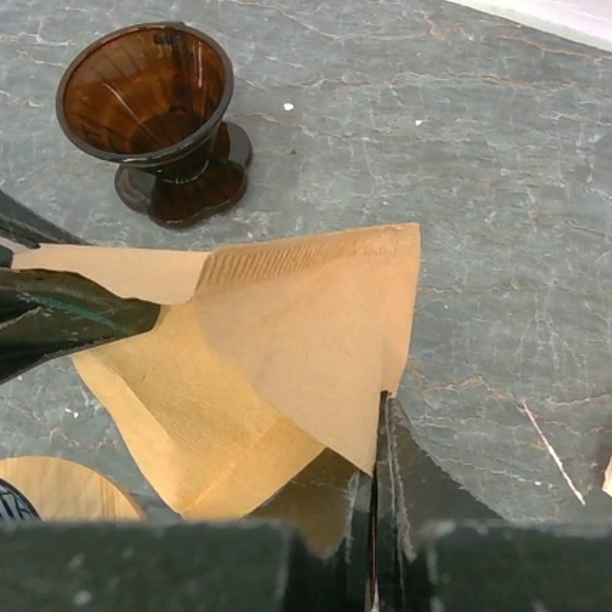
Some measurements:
the dark brown ribbed dripper horizontal offset from tool tip = 15.3 cm to the left
fingertip plane to the dark brown ribbed dripper = 30.6 cm
